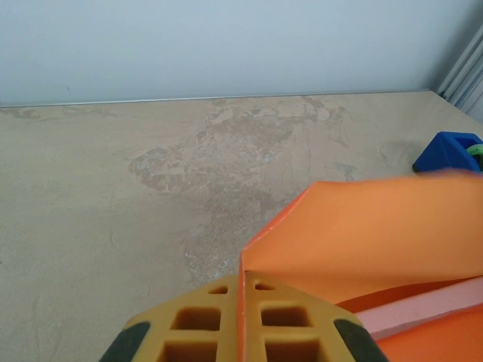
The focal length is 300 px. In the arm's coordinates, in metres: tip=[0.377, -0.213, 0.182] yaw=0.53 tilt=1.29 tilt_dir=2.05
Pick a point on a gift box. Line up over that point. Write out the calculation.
Gift box: at (434, 302)
Where the gripper would land: (241, 286)
Gap right in the image ≈ 0.081 m
Gap up in the image ≈ 0.007 m (measured parallel to the ground, though from here the point appears below the landing spot)
Image right, in the arm's axes = (cos(yaw), sin(yaw)) = (cos(0.53), sin(0.53)) = (0.863, 0.506)
Image up, in the arm's axes = (-sin(yaw), cos(yaw)) = (-0.506, 0.863)
Move = gap right × image right + gap up × image up = 0.081 × (0.863, 0.506) + 0.007 × (-0.506, 0.863) = (0.066, 0.047) m
Goal = tip + move = (0.377, -0.213) + (0.066, 0.047) = (0.443, -0.166) m
Length of the move = √(0.066² + 0.047²) = 0.081 m
Already lined up (within 0.02 m)? 0.081 ≥ 0.02, so no
